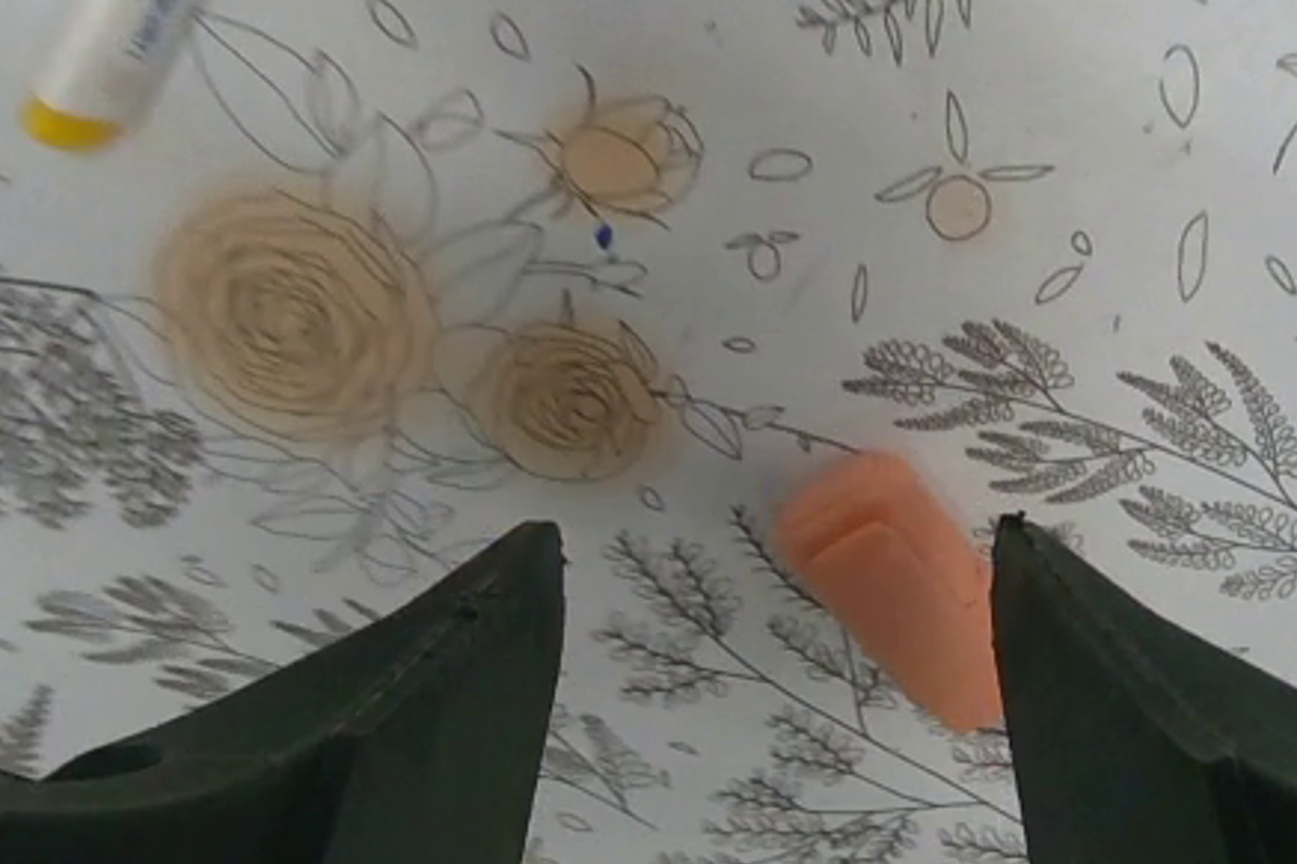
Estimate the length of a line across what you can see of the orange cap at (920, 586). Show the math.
Real size: about 2.3 cm
Opposite edges: (860, 643), (970, 539)
Size in the image = sqrt((970 - 860)^2 + (643 - 539)^2) = 151 px
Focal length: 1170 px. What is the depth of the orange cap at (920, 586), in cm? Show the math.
Depth = focal length * real size / size in the image = 1170 * 2.3 / 151 = 17.8 cm
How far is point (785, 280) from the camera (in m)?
0.168
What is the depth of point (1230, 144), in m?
0.160
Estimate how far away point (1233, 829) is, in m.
0.068
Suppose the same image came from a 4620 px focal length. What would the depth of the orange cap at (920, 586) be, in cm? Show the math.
Depth = focal length * real size / size in the image = 4620 * 2.3 / 151 = 70.4 cm
